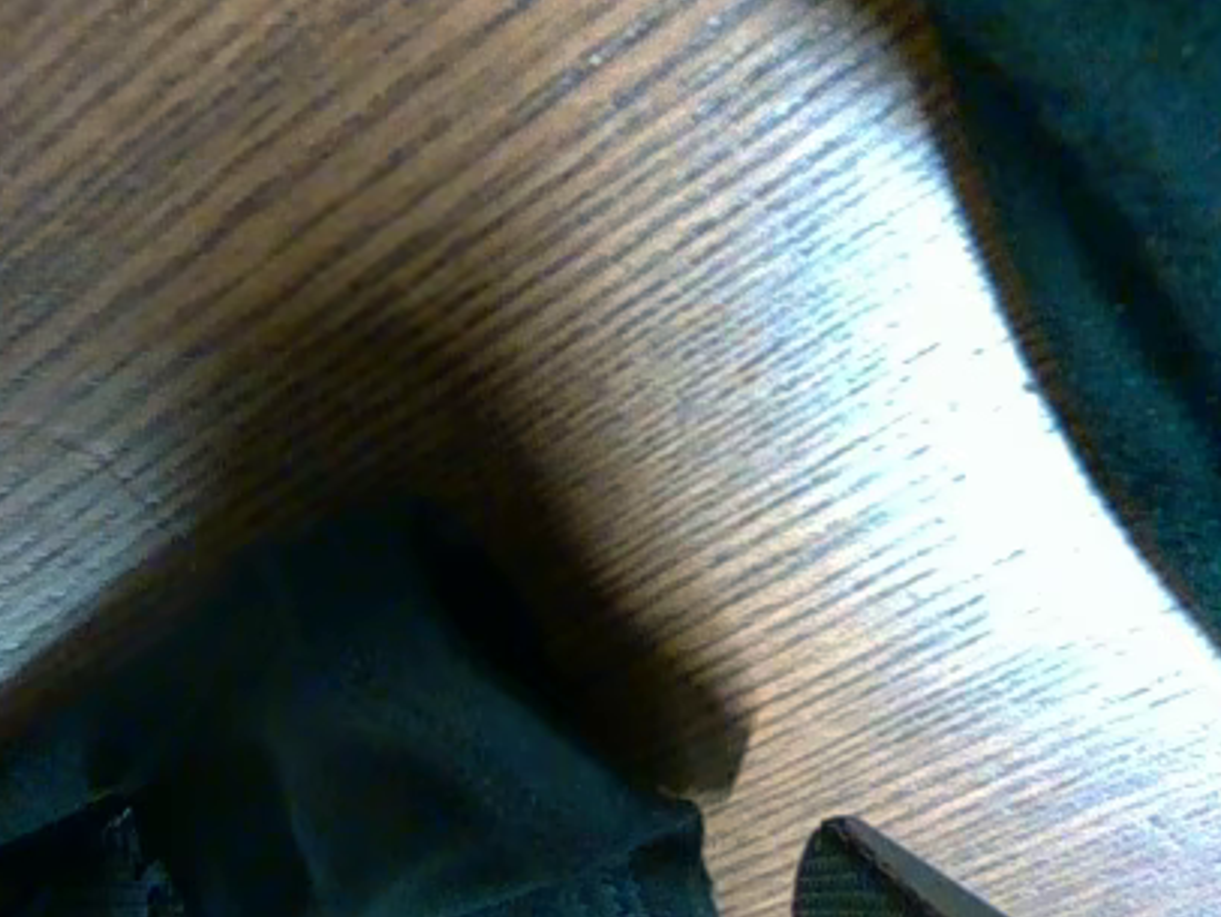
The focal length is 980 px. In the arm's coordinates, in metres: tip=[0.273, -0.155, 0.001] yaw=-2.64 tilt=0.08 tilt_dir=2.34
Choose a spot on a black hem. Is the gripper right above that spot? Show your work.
Black hem: at (422, 810)
Spot straight below the gripper: (473, 854)
Error right in the picture ≈ -0.005 m
Error up in the picture ≈ 0.005 m
Picture right, in the arm's axes = (cos(yaw), sin(yaw)) = (cos(-2.64), sin(-2.64)) = (-0.877, -0.481)
Picture up, in the arm's axes = (-sin(yaw), cos(yaw)) = (0.481, -0.877)
Move = error right · picture right + error up · picture up = -0.005 · (-0.877, -0.481) + 0.005 · (0.481, -0.877) = (0.007, -0.002) m
Goal = tip + move = (0.273, -0.155) + (0.007, -0.002) = (0.280, -0.157) m
Length of the move = √(0.007² + (-0.002)²) = 0.007 m
Lined up (within 0.02 m)? 0.007 < 0.02, so yes
